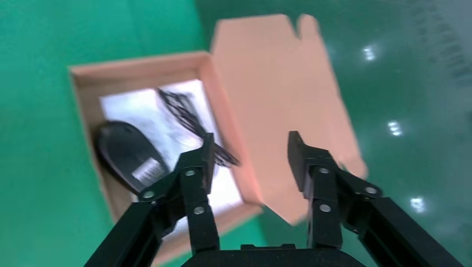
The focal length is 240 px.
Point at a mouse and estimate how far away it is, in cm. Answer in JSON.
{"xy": [129, 156], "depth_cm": 31.2}
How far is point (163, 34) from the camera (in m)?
0.402
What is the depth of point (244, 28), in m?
0.442
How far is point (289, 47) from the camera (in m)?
0.486
